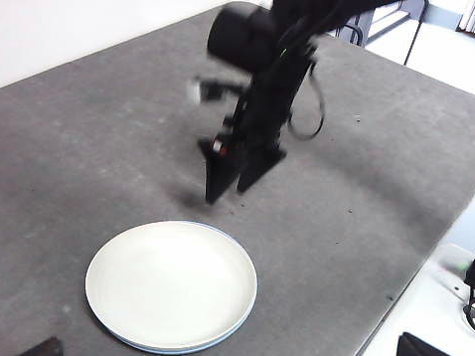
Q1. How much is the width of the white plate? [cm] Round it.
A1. about 21 centimeters

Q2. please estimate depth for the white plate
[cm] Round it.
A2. about 57 centimeters

